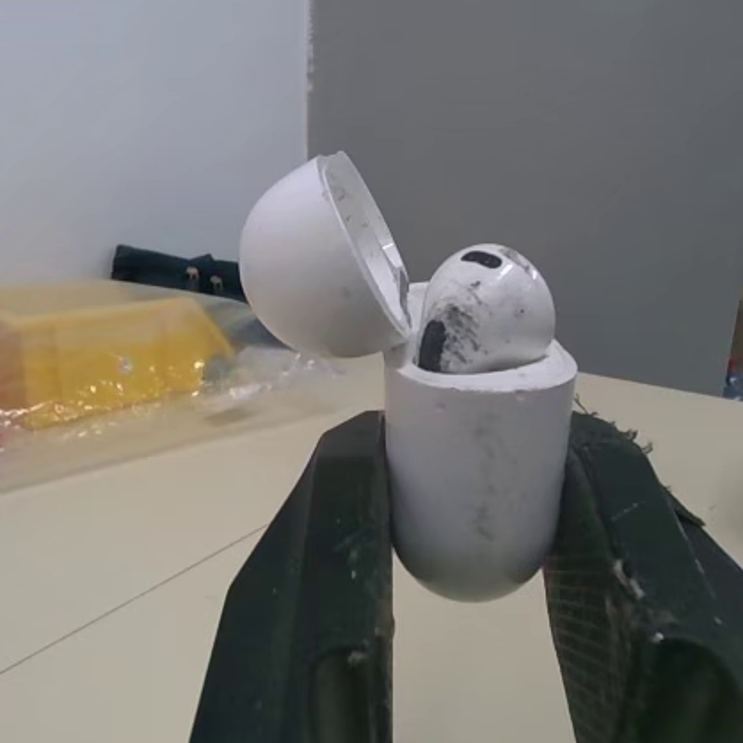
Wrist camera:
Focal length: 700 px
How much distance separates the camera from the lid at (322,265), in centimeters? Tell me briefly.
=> The lid at (322,265) is at a depth of 7.1 centimeters.
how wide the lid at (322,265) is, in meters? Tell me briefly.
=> The lid at (322,265) is roughly 0.017 meters across.
